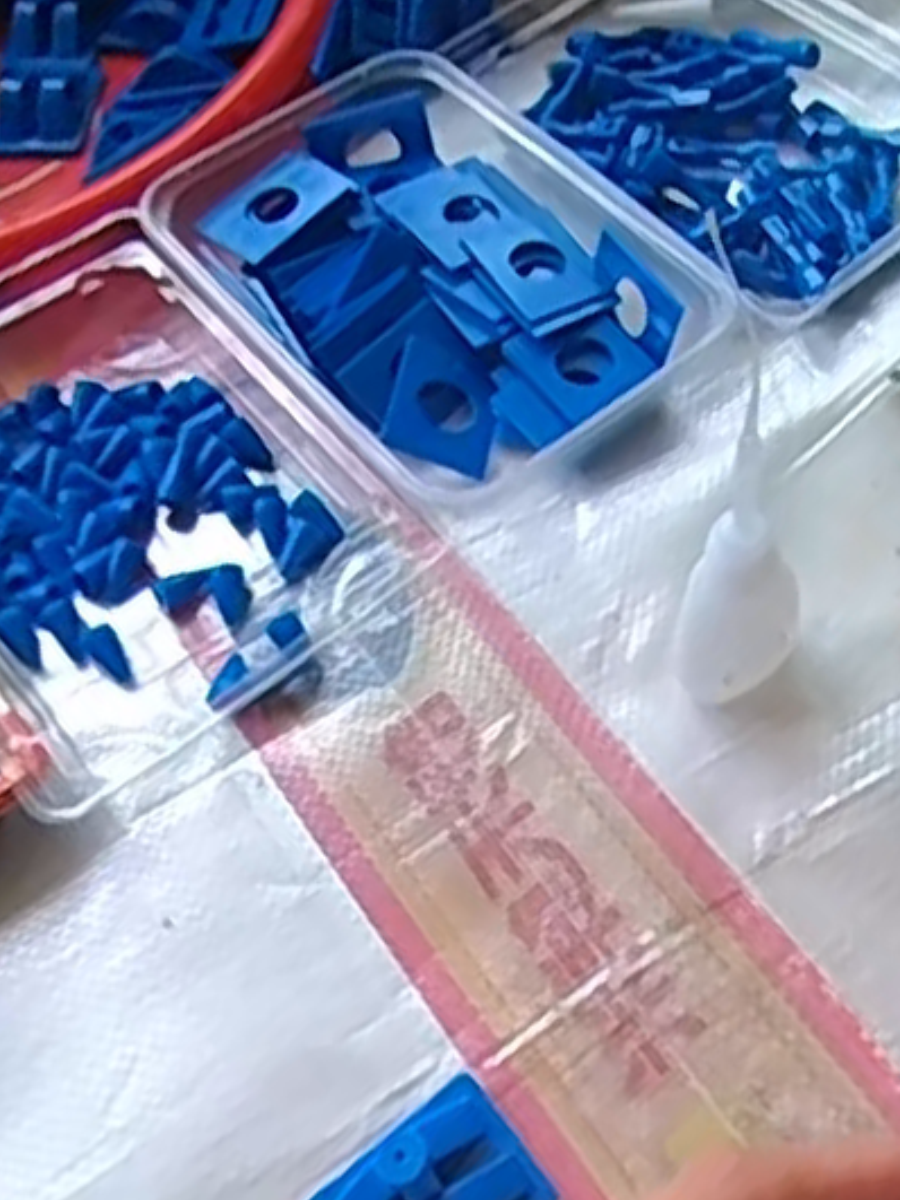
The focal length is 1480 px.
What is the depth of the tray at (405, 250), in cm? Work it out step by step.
Endpoints: (249, 128), (621, 431)
True size ≈ 14.7 cm
Apparent size = √((621 - 249)² + (431 - 128)²) = 480 px
Distance = focal length × true size / apparent size = 1480 × 14.7 / 480 = 45.3 cm
